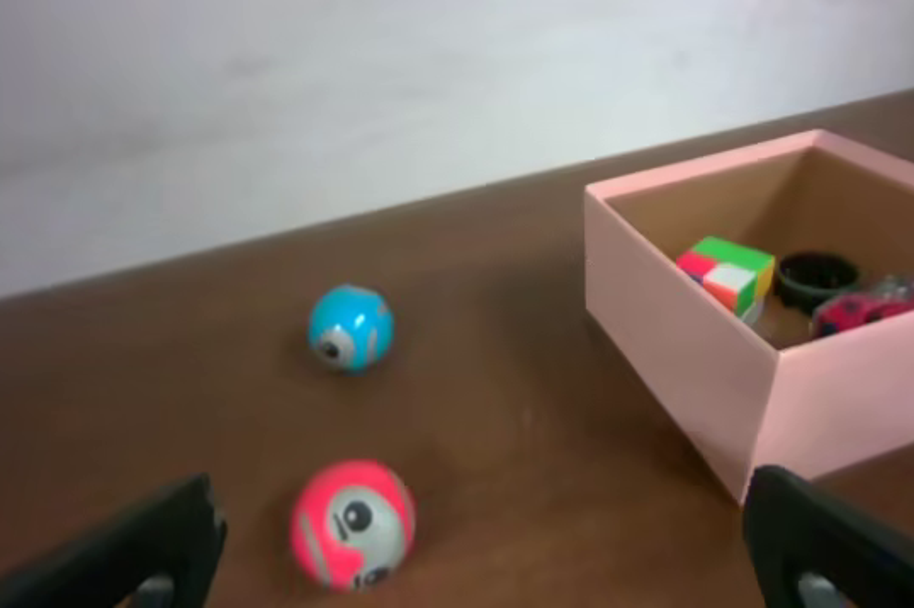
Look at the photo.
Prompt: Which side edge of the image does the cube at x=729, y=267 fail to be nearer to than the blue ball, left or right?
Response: Left

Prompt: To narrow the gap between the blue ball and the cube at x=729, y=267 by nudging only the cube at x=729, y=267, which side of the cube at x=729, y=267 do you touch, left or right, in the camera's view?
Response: Right

